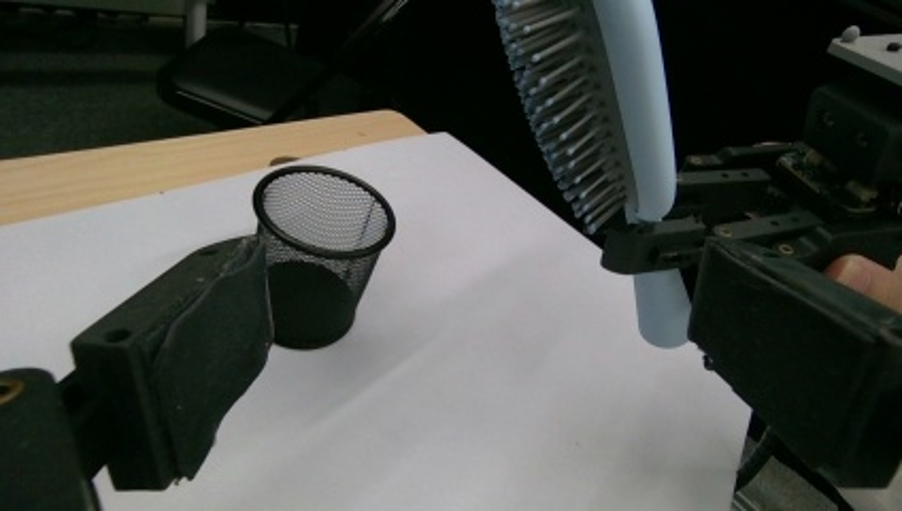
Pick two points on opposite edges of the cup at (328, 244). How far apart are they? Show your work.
True span ≈ 12.2 cm
Opposite edges: (316, 166), (343, 334)
Span in pixels = sqrt((343 - 316)^2 + (334 - 166)^2) = 170 px
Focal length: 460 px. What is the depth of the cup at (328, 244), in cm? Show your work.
Depth = focal length * true span / span in pixels = 460 * 12.2 / 170 = 33.0 cm
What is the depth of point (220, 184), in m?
0.42
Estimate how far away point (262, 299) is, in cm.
8.4
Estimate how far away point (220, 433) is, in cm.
26.7
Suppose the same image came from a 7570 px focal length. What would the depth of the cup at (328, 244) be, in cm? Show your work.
Depth = focal length * true span / span in pixels = 7570 * 12.2 / 170 = 543.3 cm
